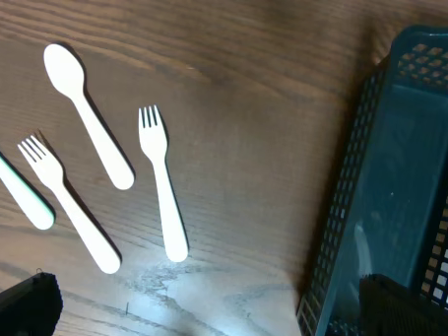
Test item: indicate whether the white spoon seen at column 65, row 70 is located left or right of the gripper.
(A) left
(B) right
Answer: (A)
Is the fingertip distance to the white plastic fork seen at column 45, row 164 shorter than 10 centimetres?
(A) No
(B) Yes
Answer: (A)
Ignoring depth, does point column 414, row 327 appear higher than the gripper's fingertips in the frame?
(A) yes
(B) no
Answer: (B)
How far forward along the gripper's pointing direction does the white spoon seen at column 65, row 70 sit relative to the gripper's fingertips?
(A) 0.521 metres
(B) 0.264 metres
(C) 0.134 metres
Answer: (B)
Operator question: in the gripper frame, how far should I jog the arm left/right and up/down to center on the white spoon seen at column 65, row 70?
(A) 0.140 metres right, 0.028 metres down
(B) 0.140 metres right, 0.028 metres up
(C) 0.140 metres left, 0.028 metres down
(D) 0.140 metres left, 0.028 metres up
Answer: (D)
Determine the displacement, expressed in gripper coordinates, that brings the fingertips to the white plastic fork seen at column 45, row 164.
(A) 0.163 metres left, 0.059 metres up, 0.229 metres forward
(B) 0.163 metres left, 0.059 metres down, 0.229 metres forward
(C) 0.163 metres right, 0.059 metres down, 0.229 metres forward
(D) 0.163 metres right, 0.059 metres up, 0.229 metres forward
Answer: (B)
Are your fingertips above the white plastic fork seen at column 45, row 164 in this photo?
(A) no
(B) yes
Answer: (A)
